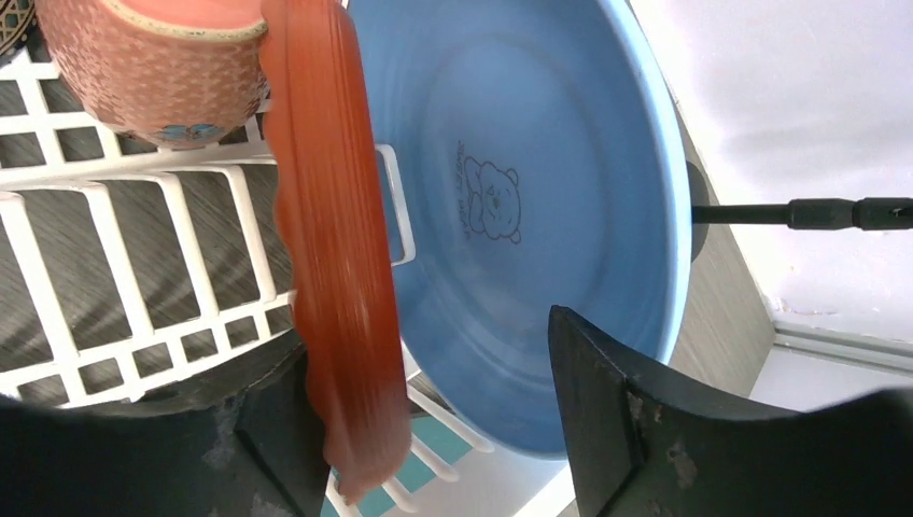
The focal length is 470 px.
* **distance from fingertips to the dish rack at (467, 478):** 0.082 meters.
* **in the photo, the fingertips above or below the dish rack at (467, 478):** Above.
